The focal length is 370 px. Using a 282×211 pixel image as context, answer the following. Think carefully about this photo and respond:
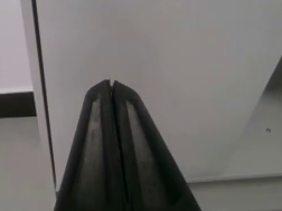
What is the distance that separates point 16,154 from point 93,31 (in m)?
0.398

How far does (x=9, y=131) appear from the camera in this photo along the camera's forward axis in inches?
24.66

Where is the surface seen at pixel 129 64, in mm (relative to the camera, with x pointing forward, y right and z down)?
(308, -11, -35)

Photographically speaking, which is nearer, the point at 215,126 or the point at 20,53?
the point at 215,126

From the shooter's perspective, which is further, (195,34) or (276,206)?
(276,206)

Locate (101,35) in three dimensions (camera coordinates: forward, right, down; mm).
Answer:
(280, -32, -54)

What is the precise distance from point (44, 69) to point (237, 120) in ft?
0.690

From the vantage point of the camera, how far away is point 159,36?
292 mm

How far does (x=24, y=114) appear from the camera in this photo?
63.5 centimetres

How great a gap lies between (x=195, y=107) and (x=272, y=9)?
0.114 m

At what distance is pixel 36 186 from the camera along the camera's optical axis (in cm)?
57.5

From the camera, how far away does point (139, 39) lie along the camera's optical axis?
29.1cm

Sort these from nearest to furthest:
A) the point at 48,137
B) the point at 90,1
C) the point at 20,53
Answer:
the point at 90,1, the point at 48,137, the point at 20,53

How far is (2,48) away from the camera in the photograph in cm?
54.2

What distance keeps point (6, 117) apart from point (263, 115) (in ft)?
1.402

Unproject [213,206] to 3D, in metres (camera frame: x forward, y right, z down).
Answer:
(0.602, 0.111, 0.160)

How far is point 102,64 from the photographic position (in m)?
0.301

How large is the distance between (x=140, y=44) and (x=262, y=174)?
30.5cm

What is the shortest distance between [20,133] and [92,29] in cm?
41.0

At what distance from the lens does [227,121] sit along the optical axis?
395 mm

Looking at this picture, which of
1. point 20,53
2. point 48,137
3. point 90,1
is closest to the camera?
point 90,1

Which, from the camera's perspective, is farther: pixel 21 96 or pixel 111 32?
pixel 21 96

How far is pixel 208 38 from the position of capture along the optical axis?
0.305m
